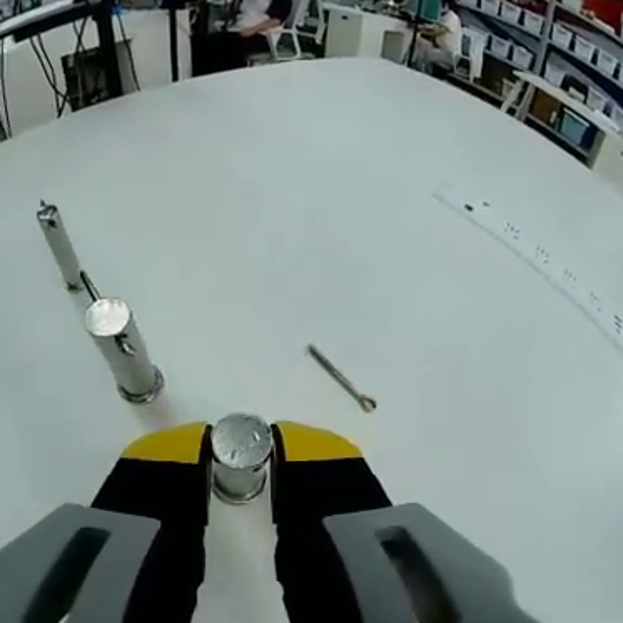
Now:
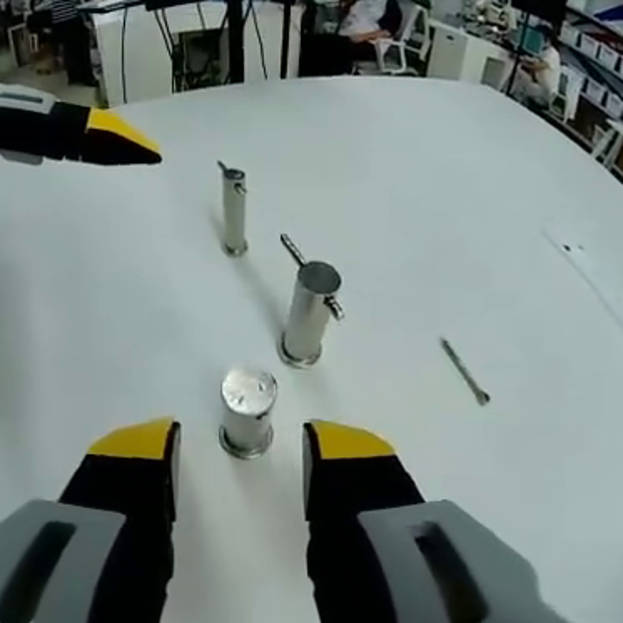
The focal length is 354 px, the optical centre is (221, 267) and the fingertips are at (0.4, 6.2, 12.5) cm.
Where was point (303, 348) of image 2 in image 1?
[136, 384]
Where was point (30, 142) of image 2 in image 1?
out of view
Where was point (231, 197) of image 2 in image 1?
[51, 235]
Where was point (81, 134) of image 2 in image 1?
out of view
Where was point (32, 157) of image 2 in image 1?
out of view
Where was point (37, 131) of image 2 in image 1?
out of view
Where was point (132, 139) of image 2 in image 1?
out of view
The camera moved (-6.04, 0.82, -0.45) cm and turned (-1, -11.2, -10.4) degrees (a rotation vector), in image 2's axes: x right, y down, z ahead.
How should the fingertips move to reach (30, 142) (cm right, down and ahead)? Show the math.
Match in image 1: out of view, so can't triangulate
Estimated depth: about 16.2 cm
Right of the camera: about -10.3 cm
Down from the camera: about -6.8 cm
From the fingertips = (right, down, depth) - fingertips = (-10.3, -6.8, 16.2) - (0.4, 6.2, 12.5) = (-10.7, -13.0, 3.7) cm
Between the fingers? no
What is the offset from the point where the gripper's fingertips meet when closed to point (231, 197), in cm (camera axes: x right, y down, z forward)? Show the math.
Match in image 1: (51, 235)
Lens distortion: too large to triangulate
Estimated depth: about 21.2 cm
Right of the camera = (x - centre x) * depth / focal length = (231 - 221) * 21.2 / 354 = 0.6 cm
Down from the camera = (y - centre y) * depth / focal length = (197 - 267) * 21.2 / 354 = -4.2 cm
From the fingertips = (right, down, depth) - fingertips = (0.6, -4.2, 21.2) - (0.4, 6.2, 12.5) = (0.2, -10.4, 8.7) cm
Between the fingers? no
